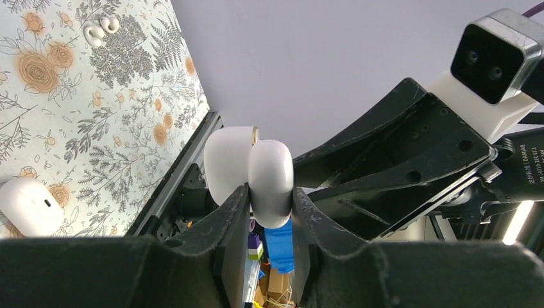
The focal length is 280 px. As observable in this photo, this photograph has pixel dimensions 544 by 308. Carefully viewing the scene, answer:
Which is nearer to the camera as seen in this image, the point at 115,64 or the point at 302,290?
the point at 302,290

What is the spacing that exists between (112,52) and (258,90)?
14.77 inches

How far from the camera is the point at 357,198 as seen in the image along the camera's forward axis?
0.175m

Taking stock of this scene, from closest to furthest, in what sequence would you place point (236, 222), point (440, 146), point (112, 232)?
1. point (236, 222)
2. point (440, 146)
3. point (112, 232)

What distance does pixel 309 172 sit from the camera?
19.2 centimetres

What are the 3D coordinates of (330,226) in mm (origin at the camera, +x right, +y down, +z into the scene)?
(19, 23, 90)

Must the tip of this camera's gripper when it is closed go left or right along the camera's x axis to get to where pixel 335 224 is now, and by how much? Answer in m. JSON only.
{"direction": "right", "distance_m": 0.023}

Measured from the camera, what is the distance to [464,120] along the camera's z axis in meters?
0.179

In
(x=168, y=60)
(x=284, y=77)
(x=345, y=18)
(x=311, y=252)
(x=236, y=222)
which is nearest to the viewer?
(x=311, y=252)

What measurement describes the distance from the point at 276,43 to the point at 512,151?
54.7 cm

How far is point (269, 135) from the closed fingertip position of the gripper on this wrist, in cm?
67.2

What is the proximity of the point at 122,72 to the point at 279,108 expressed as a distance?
1.359 feet

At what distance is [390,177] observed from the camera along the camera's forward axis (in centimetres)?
16.5

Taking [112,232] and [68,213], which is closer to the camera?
[68,213]

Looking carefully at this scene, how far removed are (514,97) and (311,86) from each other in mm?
563

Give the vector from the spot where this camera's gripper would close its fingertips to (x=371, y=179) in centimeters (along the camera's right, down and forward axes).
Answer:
(6.2, -0.5, 1.8)

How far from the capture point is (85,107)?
1.185 ft

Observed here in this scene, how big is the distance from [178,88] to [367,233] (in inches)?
20.41

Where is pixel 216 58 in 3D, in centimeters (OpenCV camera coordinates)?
(-14.1, -24.6, 68.4)

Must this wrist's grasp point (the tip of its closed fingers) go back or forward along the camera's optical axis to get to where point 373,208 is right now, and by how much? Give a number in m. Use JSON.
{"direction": "forward", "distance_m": 0.039}

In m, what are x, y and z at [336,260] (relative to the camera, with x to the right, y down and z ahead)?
(0.010, 0.017, 0.045)

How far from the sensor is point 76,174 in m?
0.341

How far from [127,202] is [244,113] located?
43.0cm

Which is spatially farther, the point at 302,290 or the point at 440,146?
the point at 440,146

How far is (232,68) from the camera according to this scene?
697 mm

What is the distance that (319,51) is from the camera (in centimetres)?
65.3

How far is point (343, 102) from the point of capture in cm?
72.6
